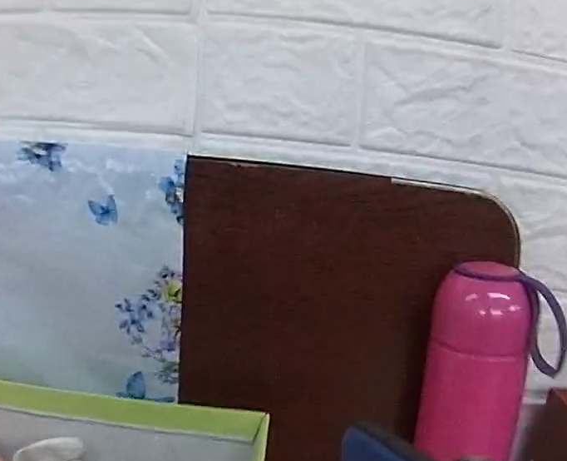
The range from the camera to the spot at pixel (x=331, y=330) is 38cm.
The camera's distance to the spot at pixel (x=387, y=226) comes out to 37cm.
The estimated depth of the spot at pixel (x=446, y=28) from the camera is 37cm.
The spot at pixel (x=272, y=176) appears at a camera distance of 37cm.
Seen from the camera, the spot at pixel (x=181, y=358) lies at a depth of 38cm.
The spot at pixel (x=272, y=176) and the spot at pixel (x=181, y=358) sit about 13cm from each other.
The estimated distance from the spot at pixel (x=387, y=226) to the spot at pixel (x=446, y=28) is 13cm.
The distance of the spot at pixel (x=331, y=330) from the spot at pixel (x=287, y=158) is about 11cm.
